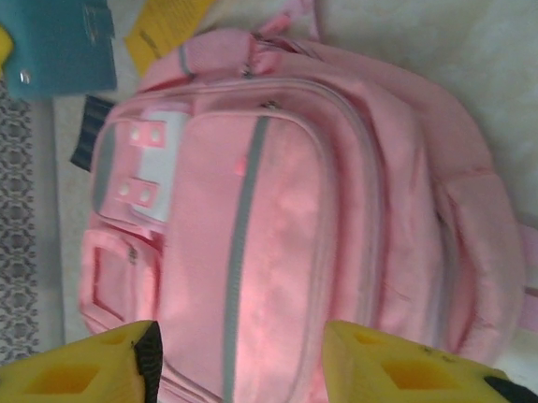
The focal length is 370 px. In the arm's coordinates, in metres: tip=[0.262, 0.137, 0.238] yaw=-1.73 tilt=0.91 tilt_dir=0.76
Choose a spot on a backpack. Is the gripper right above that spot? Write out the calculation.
Backpack: pixel (313, 205)
Where the gripper would land: (437, 267)
Gap right in the picture ~ -0.067 m
Gap up in the picture ~ 0.035 m
Picture right, in the arm's axes = (cos(yaw), sin(yaw)) = (cos(-1.73), sin(-1.73)) = (-0.159, -0.987)
Picture up, in the arm's axes = (-sin(yaw), cos(yaw)) = (0.987, -0.159)
Move = gap right * picture right + gap up * picture up = -0.067 * (-0.159, -0.987) + 0.035 * (0.987, -0.159) = (0.045, 0.061) m
Goal = tip + move = (0.262, 0.137) + (0.045, 0.061) = (0.307, 0.198) m
Length of the move = sqrt(0.045**2 + 0.061**2) = 0.076 m
Lined up (within 0.02 m)? 0.076 >= 0.02, so no
